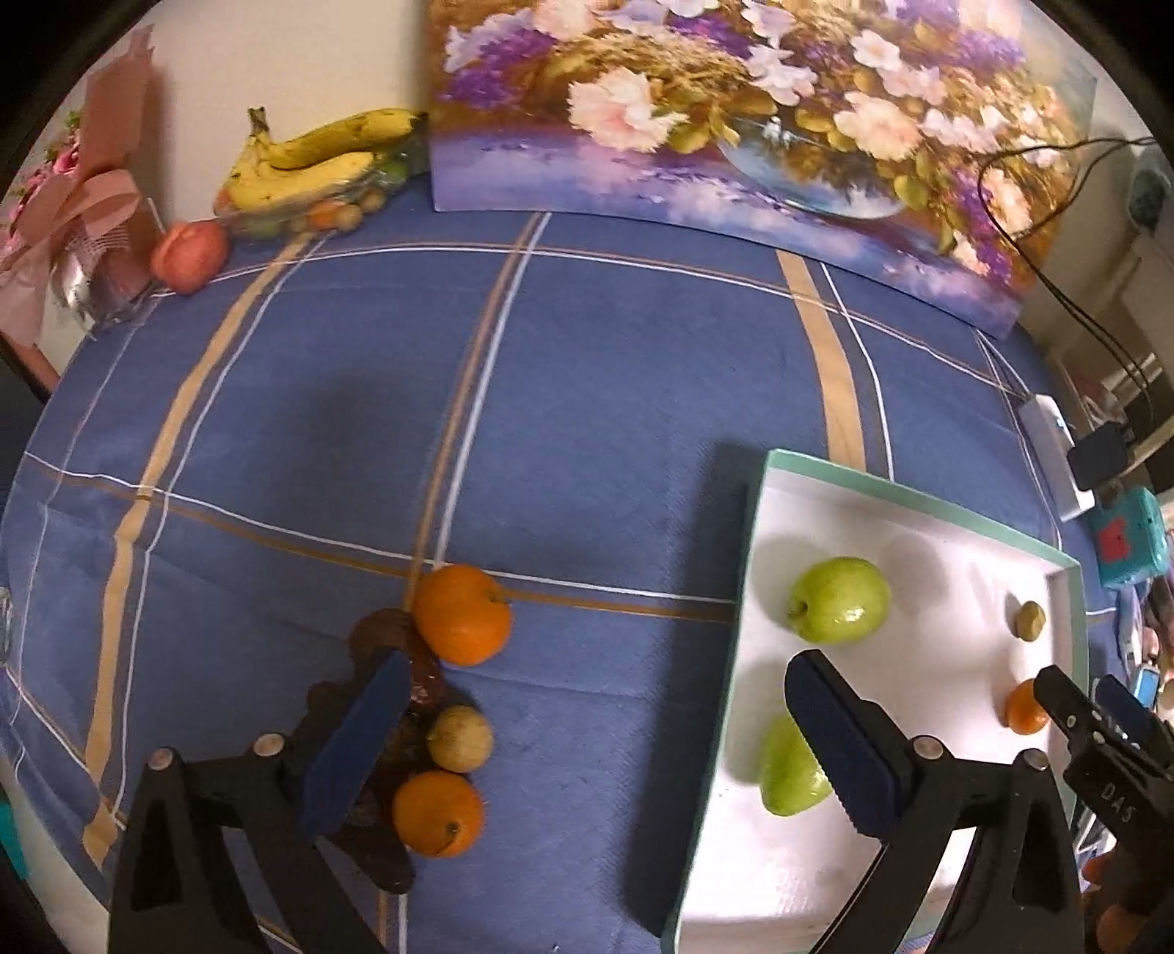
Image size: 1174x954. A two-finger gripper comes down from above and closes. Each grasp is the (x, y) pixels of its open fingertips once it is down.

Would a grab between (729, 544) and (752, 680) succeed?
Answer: No

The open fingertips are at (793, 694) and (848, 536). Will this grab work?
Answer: Yes

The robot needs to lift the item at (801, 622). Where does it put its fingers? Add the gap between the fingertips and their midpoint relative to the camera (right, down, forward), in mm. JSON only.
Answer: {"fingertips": [[823, 674], [826, 550]], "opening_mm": 57, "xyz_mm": [104, 43, 179]}

